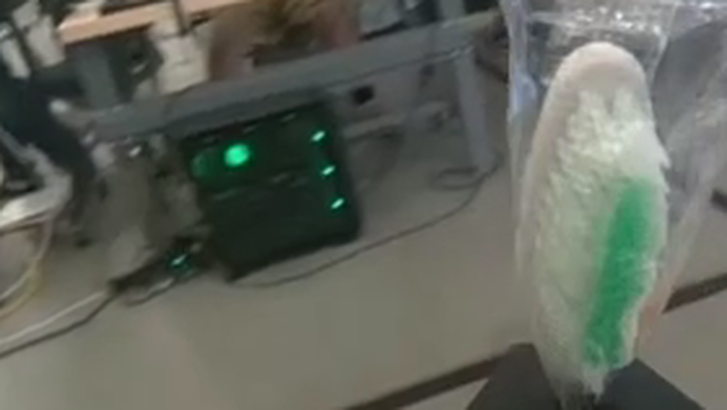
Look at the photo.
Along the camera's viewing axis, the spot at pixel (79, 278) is 3.30 meters out.
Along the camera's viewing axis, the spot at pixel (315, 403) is 2.14 meters out.
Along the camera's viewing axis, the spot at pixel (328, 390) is 2.19 meters out.
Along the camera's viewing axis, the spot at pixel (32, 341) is 2.92 meters out.
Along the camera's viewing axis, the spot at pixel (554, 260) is 0.09 meters out.
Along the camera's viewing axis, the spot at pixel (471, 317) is 2.32 meters out.
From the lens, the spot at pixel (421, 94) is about 3.71 meters away.
